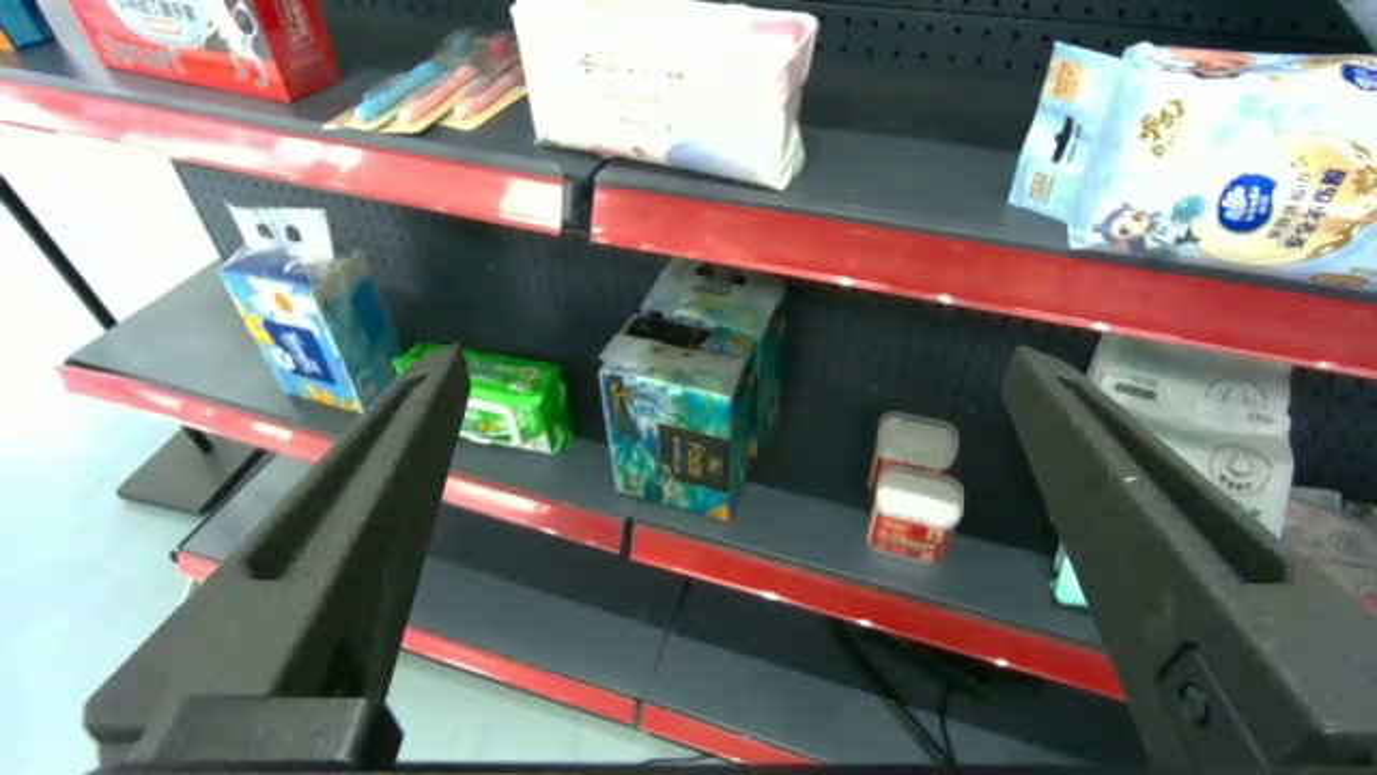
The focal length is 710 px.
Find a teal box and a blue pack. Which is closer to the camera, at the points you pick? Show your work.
Teal box: at (676, 407), depth ≈ 65.3 cm
Blue pack: at (1197, 162), depth ≈ 37.8 cm
Compare the depths: 37.8 < 65.3
Closer: blue pack
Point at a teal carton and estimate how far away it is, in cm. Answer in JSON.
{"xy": [304, 291], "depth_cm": 72.6}
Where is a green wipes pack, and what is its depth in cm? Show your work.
Location: (513, 416)
Edges: (510, 447), (523, 360)
Size in pixels = √((523 − 510)² + (447 − 360)²) = 88 px
Actual size ≈ 9.7 cm
Distance = focal length × actual size / size in pixels = 710 × 9.7 / 88 = 78.3 cm
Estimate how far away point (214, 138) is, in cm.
57.5
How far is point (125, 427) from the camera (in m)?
1.36
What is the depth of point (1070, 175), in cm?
43.8
